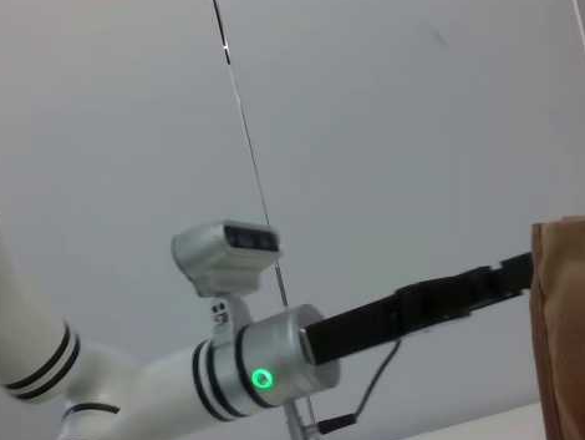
The camera sees the point at 222,292 at a depth of 525 mm.
Between the point at 264,396 and the point at 47,277, the object deeper in the scene is the point at 47,277.
The z-distance from the camera to the point at 502,133 is 861 mm.
Seen from the camera, the point at 354,415 lies at a depth of 830 mm.
The distance from the camera to the point at 278,146 is 831 mm.
The distance between the camera and the point at 54,129 comes out to 801 mm.
